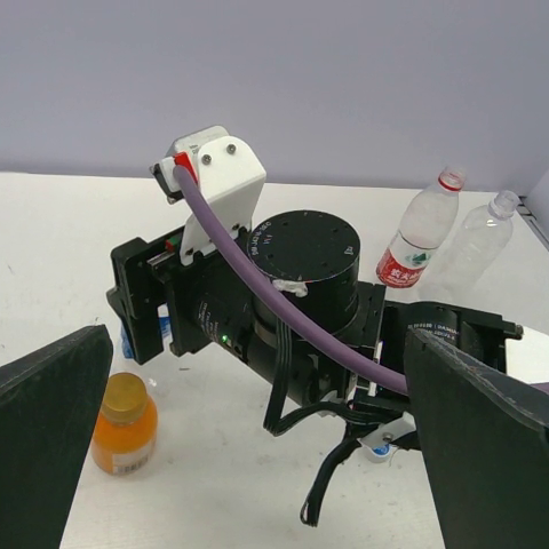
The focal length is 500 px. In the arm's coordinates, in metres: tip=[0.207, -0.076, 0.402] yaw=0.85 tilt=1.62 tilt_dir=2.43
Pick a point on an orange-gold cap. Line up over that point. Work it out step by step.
Orange-gold cap: at (124, 395)
Spot straight below the gripper: below the image
Gap right in the image: about -0.056 m
Gap up in the image: about 0.123 m
Image right, in the arm's axes = (cos(yaw), sin(yaw)) = (cos(0.85), sin(0.85)) = (0.660, 0.751)
Image up, in the arm's axes = (-sin(yaw), cos(yaw)) = (-0.751, 0.660)
Move = gap right * image right + gap up * image up = -0.056 * (0.660, 0.751) + 0.123 * (-0.751, 0.660) = (-0.129, 0.039) m
Target = tip + move = (0.207, -0.076) + (-0.129, 0.039) = (0.078, -0.037) m
Length of the move = sqrt((-0.129)^2 + 0.039^2) = 0.135 m
Lined up already (within 0.02 m)? 0.135 >= 0.02, so no
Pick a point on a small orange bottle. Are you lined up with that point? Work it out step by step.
Small orange bottle: at (125, 432)
Spot straight below the gripper: below the image
Gap right in the image: about -0.051 m
Gap up in the image: about 0.106 m
Image right, in the arm's axes = (cos(yaw), sin(yaw)) = (cos(0.85), sin(0.85)) = (0.660, 0.751)
Image up, in the arm's axes = (-sin(yaw), cos(yaw)) = (-0.751, 0.660)
Move = gap right * image right + gap up * image up = -0.051 * (0.660, 0.751) + 0.106 * (-0.751, 0.660) = (-0.113, 0.032) m
Target = tip + move = (0.207, -0.076) + (-0.113, 0.032) = (0.094, -0.044) m
Length of the move = sqrt((-0.113)^2 + 0.032^2) = 0.117 m
Lined up (within 0.02 m)? 0.117 >= 0.02, so no
